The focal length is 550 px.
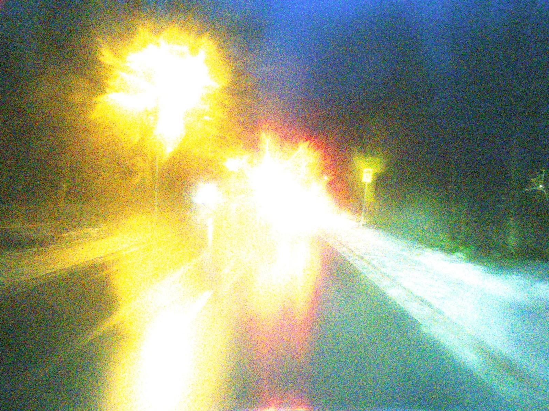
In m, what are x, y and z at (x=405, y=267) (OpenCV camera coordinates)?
(2.92, 1.32, 12.23)

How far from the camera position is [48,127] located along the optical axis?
19678 millimetres

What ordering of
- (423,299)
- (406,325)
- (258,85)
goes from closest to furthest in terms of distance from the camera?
(406,325)
(423,299)
(258,85)

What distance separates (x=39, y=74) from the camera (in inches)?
752

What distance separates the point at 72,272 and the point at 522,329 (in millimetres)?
8691

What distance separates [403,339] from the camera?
6268 mm

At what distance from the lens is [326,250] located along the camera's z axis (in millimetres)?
17355

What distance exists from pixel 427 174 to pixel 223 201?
82.2ft

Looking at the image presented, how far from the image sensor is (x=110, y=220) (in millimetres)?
24038

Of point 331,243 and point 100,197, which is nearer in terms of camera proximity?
point 331,243

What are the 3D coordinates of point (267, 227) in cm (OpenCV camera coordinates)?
(-29, 87, 2245)

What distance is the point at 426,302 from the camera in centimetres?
814

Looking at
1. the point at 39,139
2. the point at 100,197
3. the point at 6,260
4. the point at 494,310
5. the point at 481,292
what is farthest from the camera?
the point at 100,197

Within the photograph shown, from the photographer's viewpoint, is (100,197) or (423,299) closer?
(423,299)

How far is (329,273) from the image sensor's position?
38.3 feet

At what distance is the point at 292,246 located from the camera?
22506 mm

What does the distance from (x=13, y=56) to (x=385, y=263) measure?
1091cm

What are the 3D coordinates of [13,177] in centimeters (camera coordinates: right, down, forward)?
(-895, -90, 1944)

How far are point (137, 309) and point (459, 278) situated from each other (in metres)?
6.15

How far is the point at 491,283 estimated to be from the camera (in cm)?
988

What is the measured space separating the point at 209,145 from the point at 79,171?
104ft

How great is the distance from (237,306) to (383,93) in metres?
30.7

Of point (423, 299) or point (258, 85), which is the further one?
point (258, 85)
